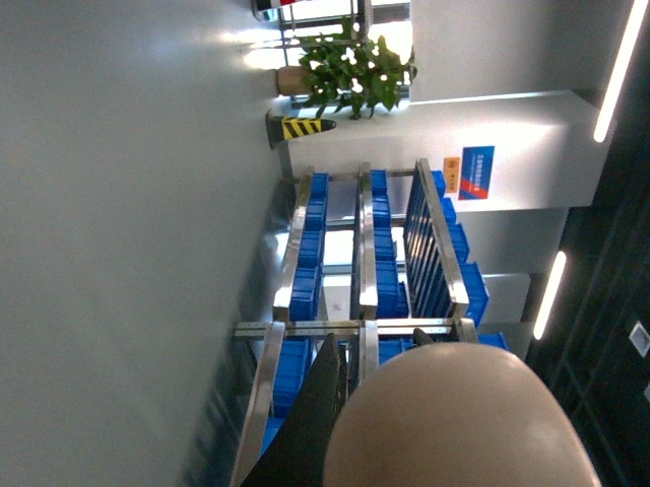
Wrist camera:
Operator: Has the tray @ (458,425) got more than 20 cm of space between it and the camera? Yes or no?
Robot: No
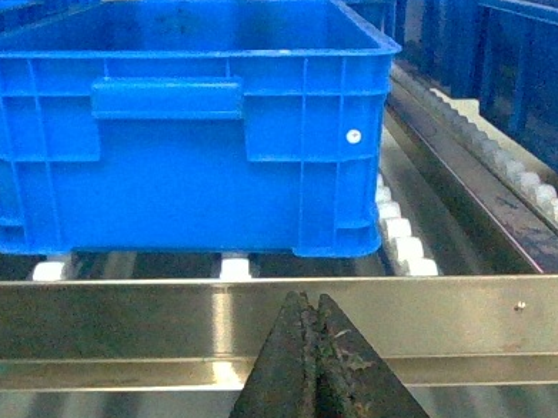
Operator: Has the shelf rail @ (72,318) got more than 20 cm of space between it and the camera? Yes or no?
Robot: Yes
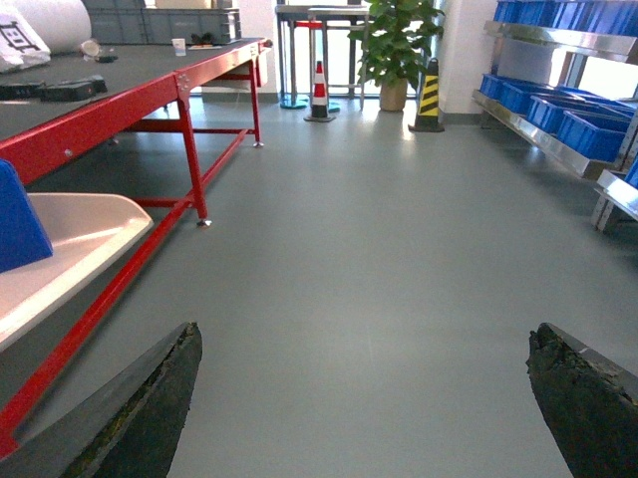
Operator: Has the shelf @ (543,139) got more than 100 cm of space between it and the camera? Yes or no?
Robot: Yes
